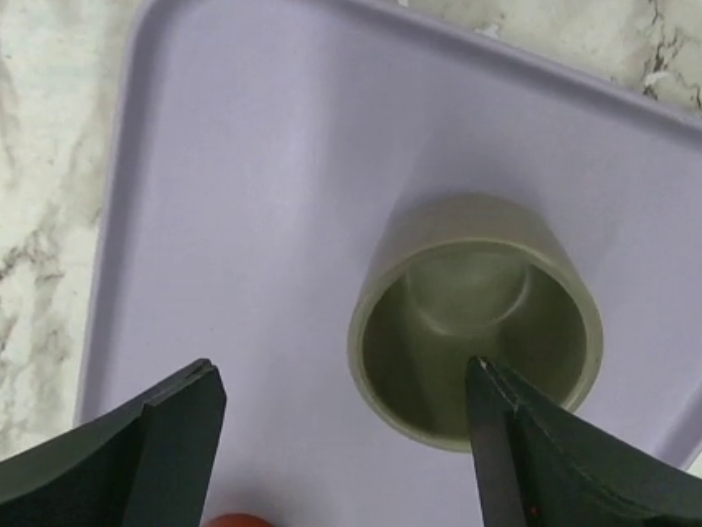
> Taking depth into account, what's the distance between the spot at pixel (397, 33) and the spot at pixel (370, 76)? [cm] Reply in plain English.
Roughly 1.4 cm in a straight line.
> Tell me if the spot at pixel (256, 61) is farther away than the spot at pixel (70, 484).
yep
> The spot at pixel (20, 15) is how far from the camera? [cm] Reply in plain English.
Roughly 20.2 cm from the viewpoint.
